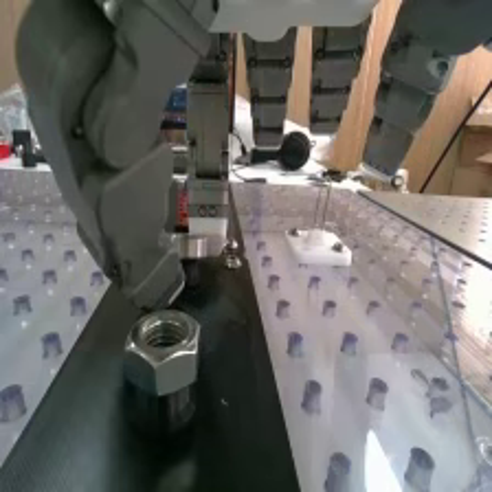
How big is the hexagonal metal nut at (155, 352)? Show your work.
True size ≈ 1.7 cm
Edges: (126, 351), (196, 355)
Size in the image = sqrt((196 - 126)^2 + (355 - 351)^2) = 70 px
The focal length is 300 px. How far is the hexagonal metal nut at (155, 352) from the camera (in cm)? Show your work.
Depth = focal length * true size / size in the image = 300 * 1.7 / 70 = 7.3 cm
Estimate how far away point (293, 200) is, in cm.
33.8
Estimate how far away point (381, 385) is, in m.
0.11
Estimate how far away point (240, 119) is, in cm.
102.5
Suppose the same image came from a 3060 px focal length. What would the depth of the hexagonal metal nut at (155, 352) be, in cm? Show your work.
Depth = focal length * true size / size in the image = 3060 * 1.7 / 70 = 74.3 cm
